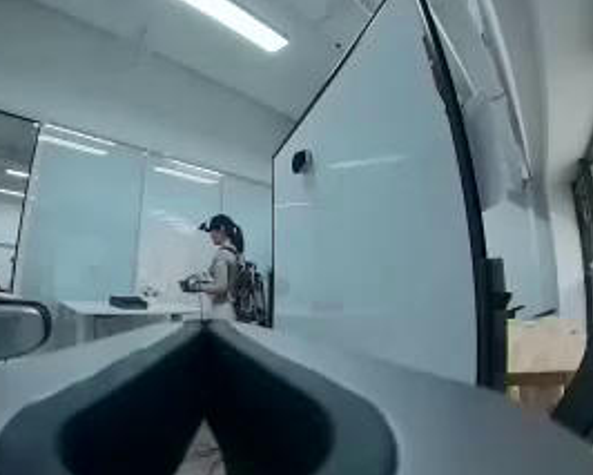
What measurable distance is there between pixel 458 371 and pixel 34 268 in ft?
9.69

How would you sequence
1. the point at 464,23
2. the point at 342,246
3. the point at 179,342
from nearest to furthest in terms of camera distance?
1. the point at 179,342
2. the point at 342,246
3. the point at 464,23

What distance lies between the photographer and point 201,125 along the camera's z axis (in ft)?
11.92

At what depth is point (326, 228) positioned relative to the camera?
1.08 m

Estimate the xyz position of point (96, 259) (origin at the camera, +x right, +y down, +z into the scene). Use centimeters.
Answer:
(-176.4, 27.1, 271.6)

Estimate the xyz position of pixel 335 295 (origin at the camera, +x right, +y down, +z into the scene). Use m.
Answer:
(0.113, 0.167, 1.014)

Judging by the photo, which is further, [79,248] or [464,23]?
[79,248]

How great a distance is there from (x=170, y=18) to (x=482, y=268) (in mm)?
3228

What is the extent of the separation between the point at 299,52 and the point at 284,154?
2350 millimetres

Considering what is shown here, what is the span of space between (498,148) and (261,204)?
400.0 cm

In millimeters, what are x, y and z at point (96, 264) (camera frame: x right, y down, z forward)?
(-1762, 312, 2717)

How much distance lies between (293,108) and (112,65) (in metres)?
2.54

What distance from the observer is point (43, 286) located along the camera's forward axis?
2339 millimetres

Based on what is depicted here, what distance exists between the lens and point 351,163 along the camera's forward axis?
2.950ft

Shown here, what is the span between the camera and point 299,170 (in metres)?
1.23

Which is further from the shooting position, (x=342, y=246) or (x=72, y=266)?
(x=72, y=266)

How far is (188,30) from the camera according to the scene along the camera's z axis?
2737 millimetres

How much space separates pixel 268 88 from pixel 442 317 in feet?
12.99

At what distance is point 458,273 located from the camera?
0.55m

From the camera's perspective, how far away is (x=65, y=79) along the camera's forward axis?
7.807ft

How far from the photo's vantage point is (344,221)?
0.96m

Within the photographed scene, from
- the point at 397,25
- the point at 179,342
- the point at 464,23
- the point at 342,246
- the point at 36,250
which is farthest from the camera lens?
the point at 36,250

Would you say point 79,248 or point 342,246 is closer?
point 342,246
